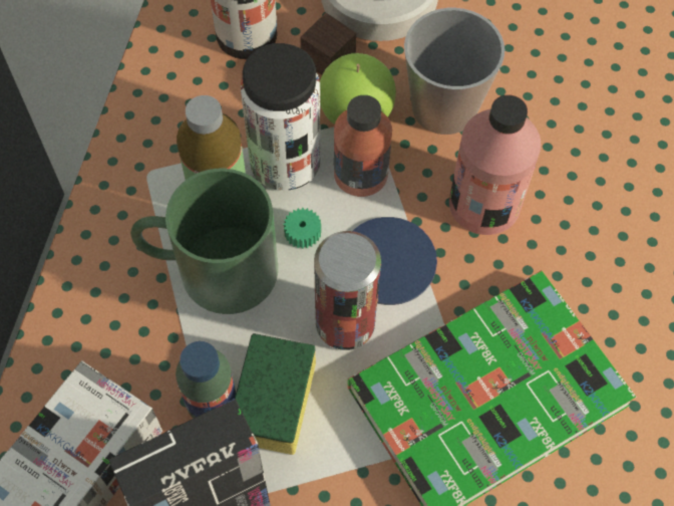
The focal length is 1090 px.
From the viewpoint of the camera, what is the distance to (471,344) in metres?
0.94

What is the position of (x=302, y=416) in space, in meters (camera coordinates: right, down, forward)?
(-0.029, 0.138, 0.925)

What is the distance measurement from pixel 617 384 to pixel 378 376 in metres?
0.20

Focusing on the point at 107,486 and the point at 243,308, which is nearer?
the point at 107,486

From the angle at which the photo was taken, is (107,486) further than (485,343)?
No

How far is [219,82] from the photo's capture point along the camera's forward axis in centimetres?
109.5

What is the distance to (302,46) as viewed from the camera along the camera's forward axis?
42.69 inches

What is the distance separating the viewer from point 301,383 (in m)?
0.91

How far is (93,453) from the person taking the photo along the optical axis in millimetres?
862

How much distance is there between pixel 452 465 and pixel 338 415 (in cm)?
10.9

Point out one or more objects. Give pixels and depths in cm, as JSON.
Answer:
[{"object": "bottle", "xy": [204, 377], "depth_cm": 85.4}, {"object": "coaster", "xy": [401, 258], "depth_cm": 100.4}, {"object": "gear", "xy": [302, 228], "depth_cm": 100.4}]

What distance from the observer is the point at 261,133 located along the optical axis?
0.95 m

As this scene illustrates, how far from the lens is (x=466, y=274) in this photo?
1003mm

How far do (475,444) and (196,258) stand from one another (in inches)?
10.89

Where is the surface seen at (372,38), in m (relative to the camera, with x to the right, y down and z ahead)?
(0.036, -0.217, 1.112)

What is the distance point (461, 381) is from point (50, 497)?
0.35 meters

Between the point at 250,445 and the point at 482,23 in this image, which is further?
the point at 482,23

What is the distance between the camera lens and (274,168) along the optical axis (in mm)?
998
